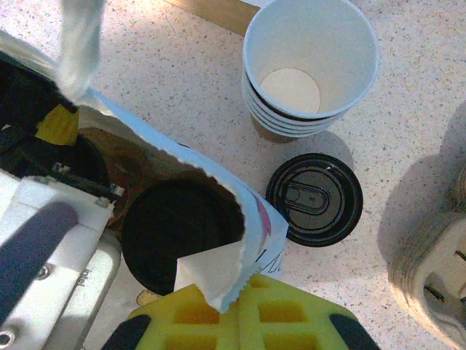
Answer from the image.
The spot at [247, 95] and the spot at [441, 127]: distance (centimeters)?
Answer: Approximately 25.1 cm
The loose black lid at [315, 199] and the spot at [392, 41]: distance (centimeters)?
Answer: Approximately 21.5 cm
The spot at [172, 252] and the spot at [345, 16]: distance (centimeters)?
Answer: Approximately 20.0 cm
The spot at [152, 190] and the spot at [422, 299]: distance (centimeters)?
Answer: Approximately 23.0 cm
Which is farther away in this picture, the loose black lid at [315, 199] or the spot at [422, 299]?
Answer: The loose black lid at [315, 199]
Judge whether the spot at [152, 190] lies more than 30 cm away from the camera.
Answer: No
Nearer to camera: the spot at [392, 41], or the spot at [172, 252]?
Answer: The spot at [172, 252]
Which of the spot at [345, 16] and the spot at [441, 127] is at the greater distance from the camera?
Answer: The spot at [441, 127]
